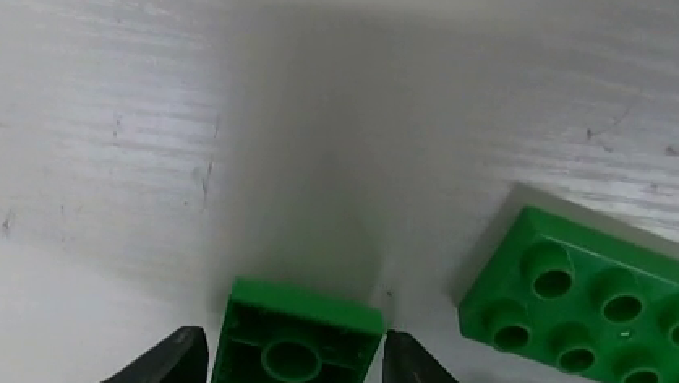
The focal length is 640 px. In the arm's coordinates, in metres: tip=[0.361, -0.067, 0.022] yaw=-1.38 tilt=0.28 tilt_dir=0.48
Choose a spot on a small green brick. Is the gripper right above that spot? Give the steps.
Small green brick: pixel (574, 299)
Spot straight below the gripper: (283, 344)
Offset right in the image ≈ 0.062 m
Offset up in the image ≈ 0.020 m
Image right, in the arm's axes = (cos(yaw), sin(yaw)) = (cos(-1.38), sin(-1.38)) = (0.190, -0.982)
Image up, in the arm's axes = (-sin(yaw), cos(yaw)) = (0.982, 0.190)
Move = offset right × image right + offset up × image up = 0.062 × (0.190, -0.982) + 0.020 × (0.982, 0.190) = (0.031, -0.057) m
Target = tip + move = (0.361, -0.067) + (0.031, -0.057) = (0.392, -0.124) m
Length of the move = √(0.031² + (-0.057)²) = 0.065 m
Lined up (within 0.02 m)? 0.065 ≥ 0.02, so no
